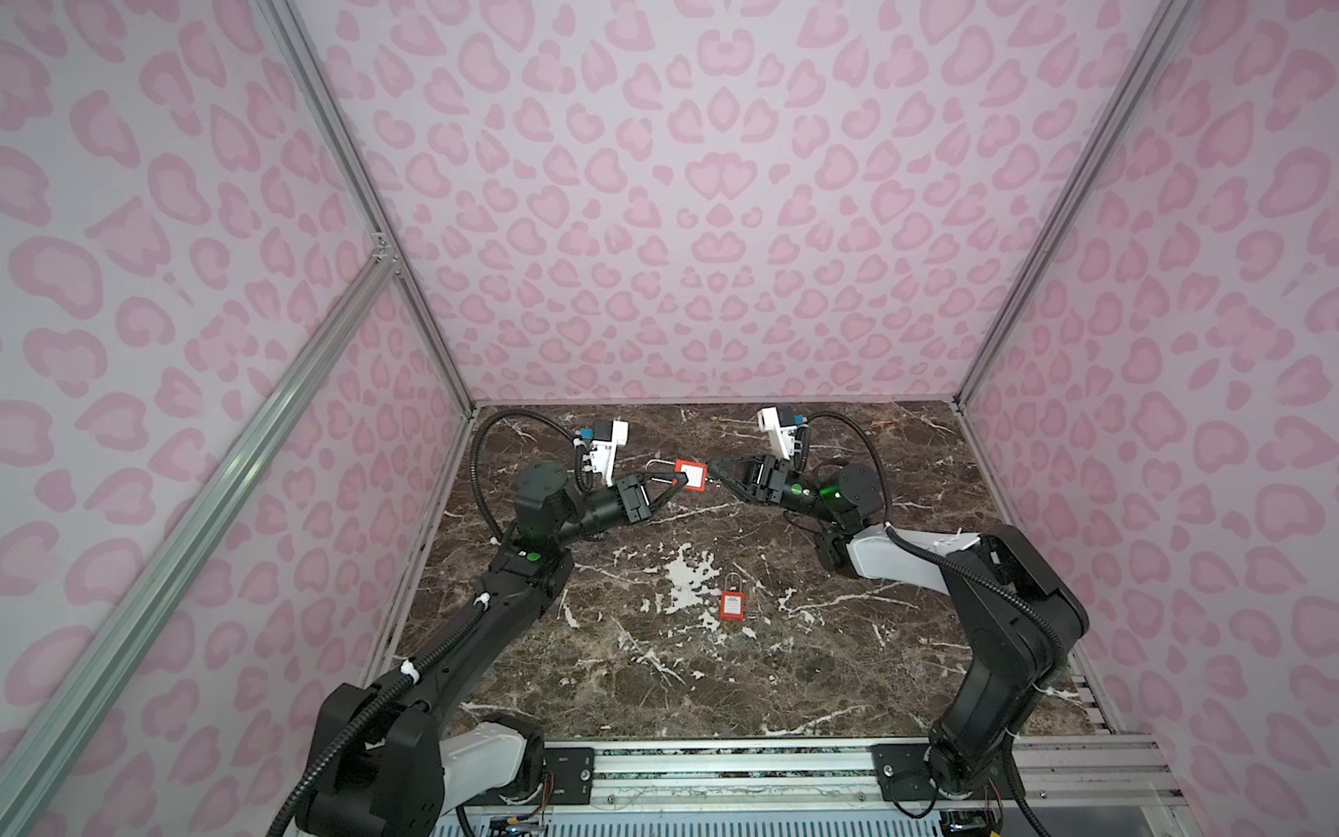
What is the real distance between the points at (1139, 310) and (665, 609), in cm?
88.9
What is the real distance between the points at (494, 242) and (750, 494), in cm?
67.6
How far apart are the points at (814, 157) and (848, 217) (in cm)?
12.8
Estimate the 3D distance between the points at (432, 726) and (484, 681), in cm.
47.1
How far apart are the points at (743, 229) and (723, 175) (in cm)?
10.0
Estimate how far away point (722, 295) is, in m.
1.059
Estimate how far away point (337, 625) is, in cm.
83.7
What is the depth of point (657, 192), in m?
0.909
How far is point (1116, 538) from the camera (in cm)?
84.2
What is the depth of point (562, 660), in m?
0.858
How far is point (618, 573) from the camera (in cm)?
95.1
